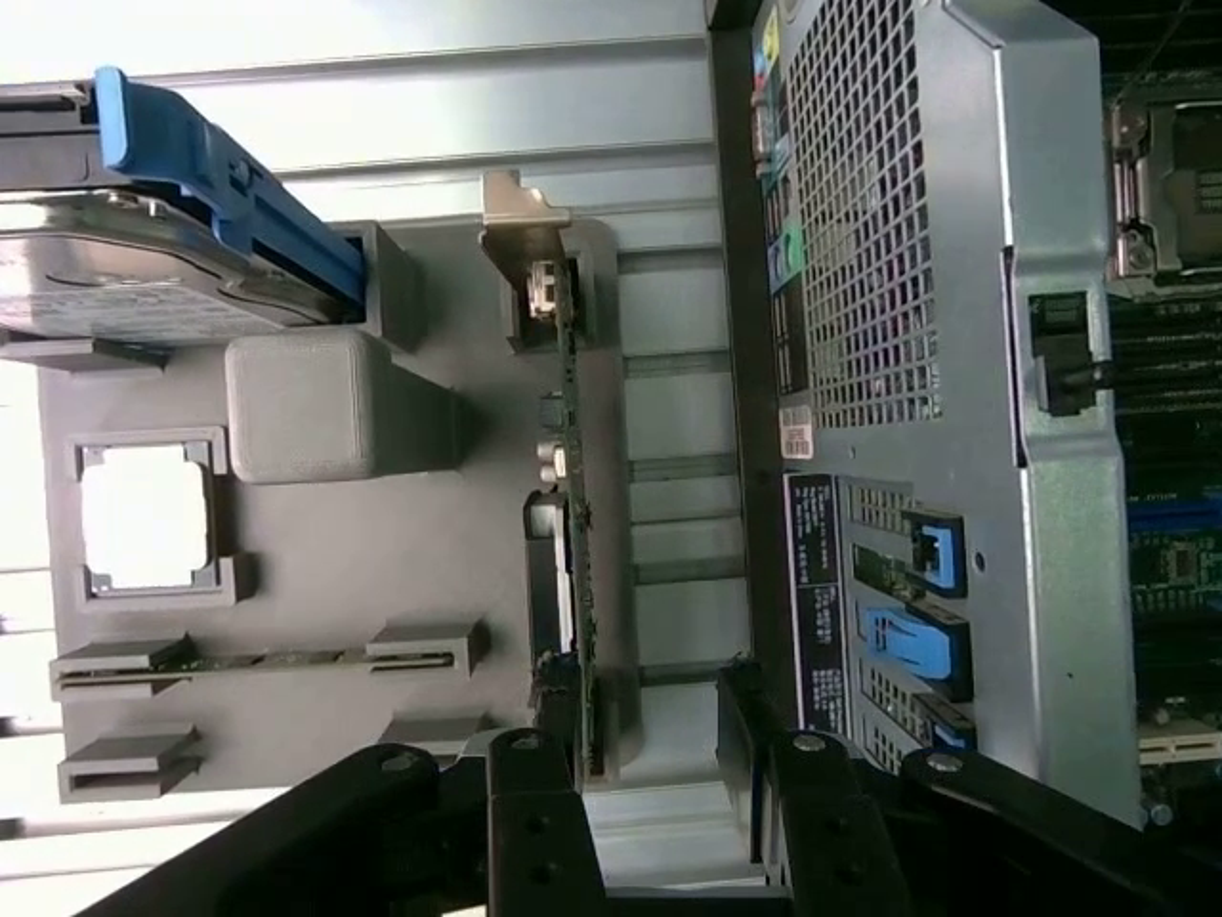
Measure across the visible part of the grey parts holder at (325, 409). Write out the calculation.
True size ≈ 2.9 cm
Opposite edges: (339, 330), (347, 480)
Size in pixels = √((347 - 339)² + (480 - 330)²) = 150 px
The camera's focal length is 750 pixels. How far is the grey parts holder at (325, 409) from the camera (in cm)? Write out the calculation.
Depth = focal length × true size / size in pixels = 750 × 2.9 / 150 = 14.5 cm
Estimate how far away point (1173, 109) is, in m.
0.265
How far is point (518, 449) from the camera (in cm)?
28.4
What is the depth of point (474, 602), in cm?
28.4
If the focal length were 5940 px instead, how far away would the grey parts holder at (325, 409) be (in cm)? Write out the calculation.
Depth = focal length × true size / size in pixels = 5940 × 2.9 / 150 = 114.8 cm
